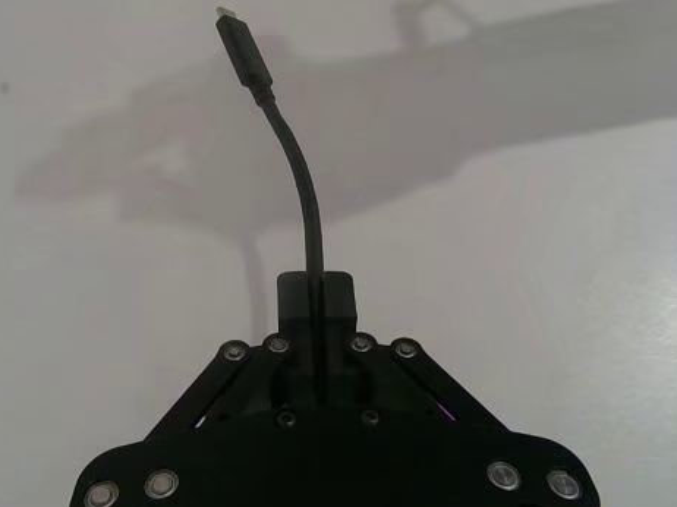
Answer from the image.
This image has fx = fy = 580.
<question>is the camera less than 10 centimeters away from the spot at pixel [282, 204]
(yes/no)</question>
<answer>no</answer>
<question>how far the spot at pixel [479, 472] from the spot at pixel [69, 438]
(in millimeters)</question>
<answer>About 170 millimeters apart.</answer>
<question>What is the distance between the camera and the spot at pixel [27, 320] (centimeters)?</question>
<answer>The depth is 23.9 centimeters.</answer>
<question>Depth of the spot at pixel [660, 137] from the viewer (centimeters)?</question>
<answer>About 25.8 centimeters.</answer>
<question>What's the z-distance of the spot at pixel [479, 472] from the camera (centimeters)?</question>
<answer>11.1 centimeters, roughly.</answer>
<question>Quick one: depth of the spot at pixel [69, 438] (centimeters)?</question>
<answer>Somewhere near 21.5 centimeters.</answer>
